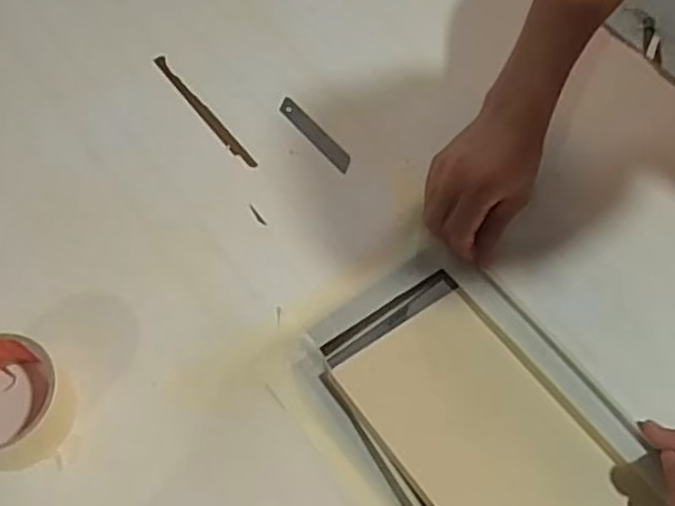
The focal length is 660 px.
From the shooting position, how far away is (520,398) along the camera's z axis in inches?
20.68

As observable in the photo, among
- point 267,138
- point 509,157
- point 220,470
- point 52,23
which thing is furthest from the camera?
point 52,23

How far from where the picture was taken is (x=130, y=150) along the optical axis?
2.066 feet

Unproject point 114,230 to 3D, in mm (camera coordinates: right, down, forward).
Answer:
(-194, -19, 574)

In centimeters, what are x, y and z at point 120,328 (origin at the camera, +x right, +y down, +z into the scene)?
(-17.5, 6.1, 53.2)

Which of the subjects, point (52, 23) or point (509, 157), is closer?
point (509, 157)

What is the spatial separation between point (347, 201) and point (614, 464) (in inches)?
12.13

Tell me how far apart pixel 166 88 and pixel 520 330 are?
41.5cm

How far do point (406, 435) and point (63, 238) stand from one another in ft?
1.08

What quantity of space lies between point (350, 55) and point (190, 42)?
17.1 cm

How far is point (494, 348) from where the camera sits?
54.1 cm

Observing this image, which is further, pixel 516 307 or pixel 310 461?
pixel 516 307

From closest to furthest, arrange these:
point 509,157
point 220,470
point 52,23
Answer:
point 220,470 < point 509,157 < point 52,23

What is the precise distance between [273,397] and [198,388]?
59mm

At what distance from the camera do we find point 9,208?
0.58 meters

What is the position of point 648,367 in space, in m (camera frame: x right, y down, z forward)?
(0.254, 0.093, 0.538)

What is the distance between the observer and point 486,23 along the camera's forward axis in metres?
0.72

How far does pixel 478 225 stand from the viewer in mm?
540

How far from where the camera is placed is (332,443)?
1.625 feet

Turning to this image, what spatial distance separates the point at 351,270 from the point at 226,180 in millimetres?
149

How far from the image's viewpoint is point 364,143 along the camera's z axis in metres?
0.64

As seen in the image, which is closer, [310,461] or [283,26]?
[310,461]

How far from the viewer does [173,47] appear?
699 mm
